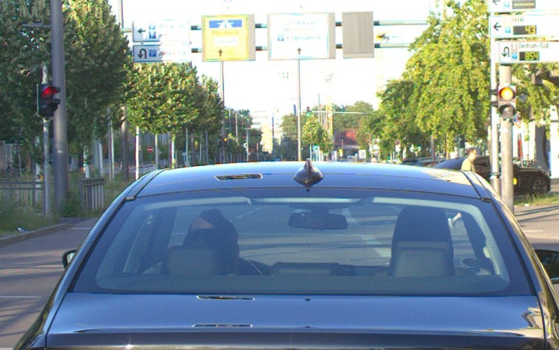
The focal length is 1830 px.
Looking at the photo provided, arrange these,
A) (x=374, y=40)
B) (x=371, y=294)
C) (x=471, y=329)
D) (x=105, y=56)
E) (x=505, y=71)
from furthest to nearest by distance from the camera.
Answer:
(x=374, y=40) > (x=105, y=56) > (x=505, y=71) > (x=371, y=294) > (x=471, y=329)

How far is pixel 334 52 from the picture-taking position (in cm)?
7498

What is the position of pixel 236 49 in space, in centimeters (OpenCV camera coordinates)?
(-178, -510, 7519)

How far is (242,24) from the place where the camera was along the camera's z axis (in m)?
75.1

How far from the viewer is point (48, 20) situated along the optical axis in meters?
51.3

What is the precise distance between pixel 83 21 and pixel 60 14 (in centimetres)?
165

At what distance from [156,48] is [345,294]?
70.6 m

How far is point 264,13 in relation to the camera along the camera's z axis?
245ft

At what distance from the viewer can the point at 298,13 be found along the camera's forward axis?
75044mm

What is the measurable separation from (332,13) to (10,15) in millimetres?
25072

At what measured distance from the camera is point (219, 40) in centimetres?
7484

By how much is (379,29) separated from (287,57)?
395 cm

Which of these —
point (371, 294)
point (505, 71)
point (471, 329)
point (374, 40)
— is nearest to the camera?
point (471, 329)

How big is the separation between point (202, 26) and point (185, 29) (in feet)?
2.28

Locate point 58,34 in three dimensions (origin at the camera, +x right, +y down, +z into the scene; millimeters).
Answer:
(-6195, -3920, 51320)

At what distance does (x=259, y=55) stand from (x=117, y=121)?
6842mm

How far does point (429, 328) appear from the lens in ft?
16.4

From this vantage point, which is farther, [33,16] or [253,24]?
[253,24]

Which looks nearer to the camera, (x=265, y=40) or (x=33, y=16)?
(x=33, y=16)

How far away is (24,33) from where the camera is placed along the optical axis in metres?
51.7

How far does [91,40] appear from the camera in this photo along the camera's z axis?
53153 millimetres

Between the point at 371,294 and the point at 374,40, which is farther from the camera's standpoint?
the point at 374,40

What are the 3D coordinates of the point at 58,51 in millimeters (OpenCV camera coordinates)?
(-6208, -3460, 51342)
